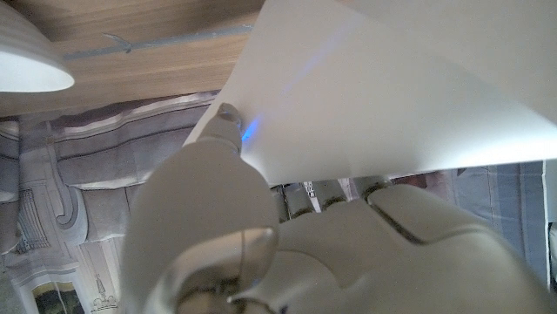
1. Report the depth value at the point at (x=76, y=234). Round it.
Its depth is about 65 cm.
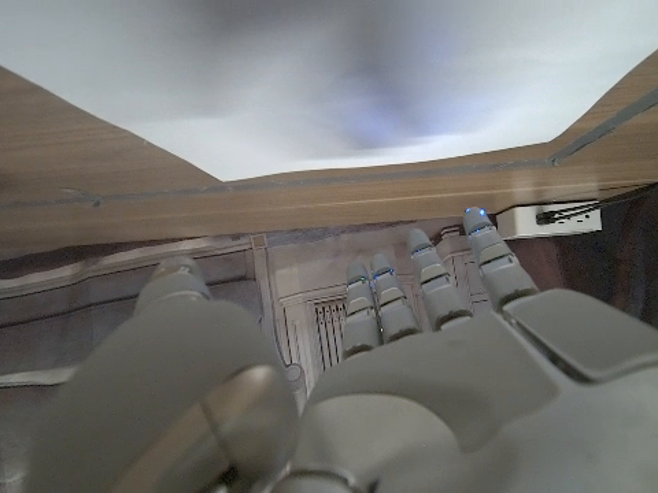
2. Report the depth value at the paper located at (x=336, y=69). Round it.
Its depth is about 14 cm.
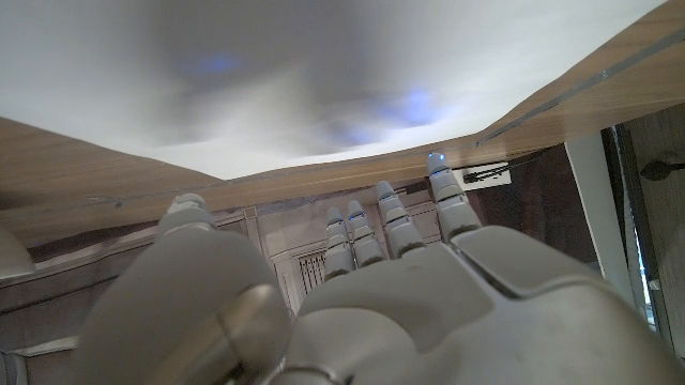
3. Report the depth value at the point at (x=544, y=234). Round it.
Its depth is about 60 cm.
